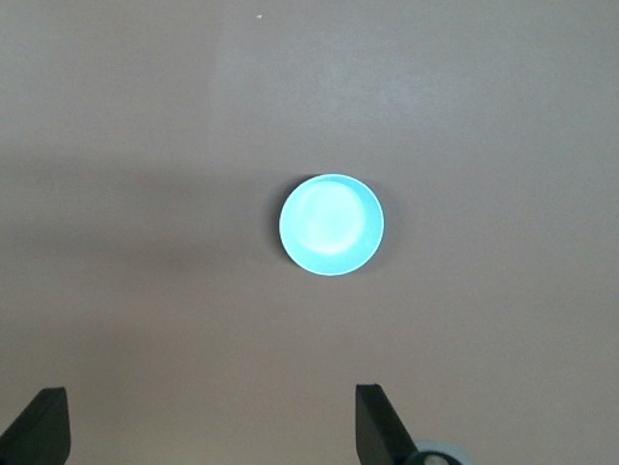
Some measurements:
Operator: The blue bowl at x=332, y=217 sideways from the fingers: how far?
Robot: Approximately 12.1 centimetres right.
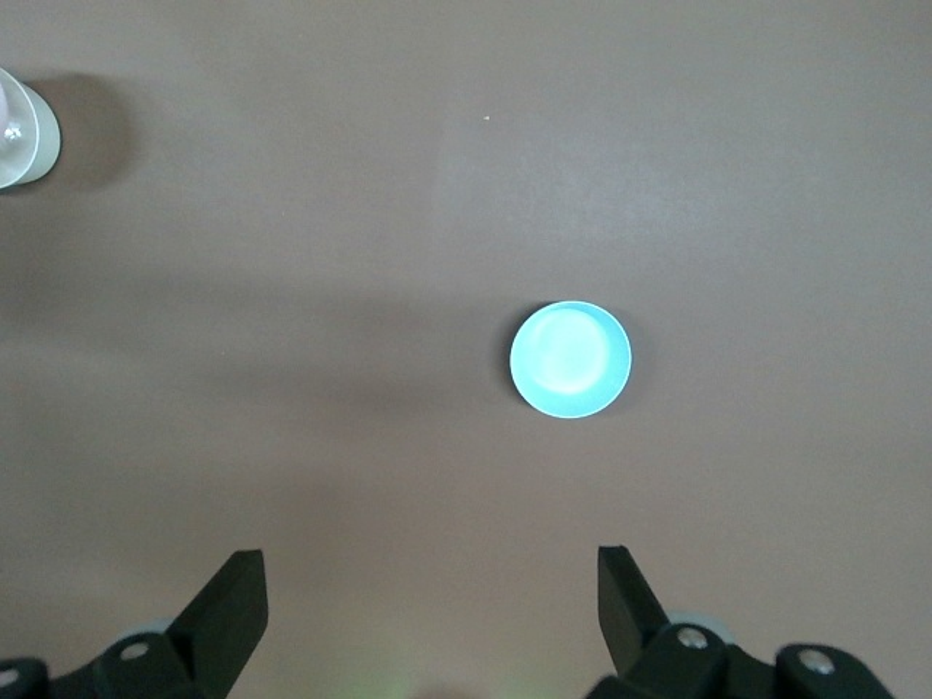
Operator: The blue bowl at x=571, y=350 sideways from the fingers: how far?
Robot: Approximately 12.1 centimetres right.
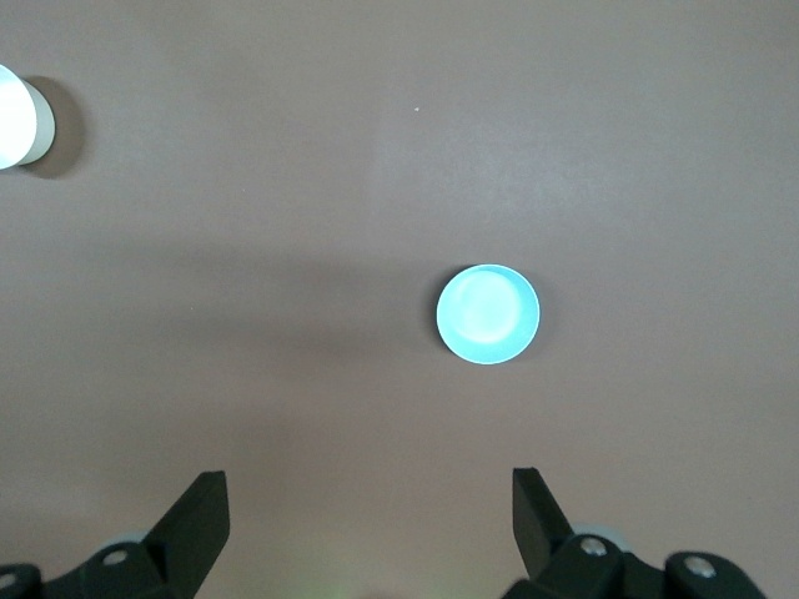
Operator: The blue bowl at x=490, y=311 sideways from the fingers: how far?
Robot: Approximately 12.2 centimetres right.
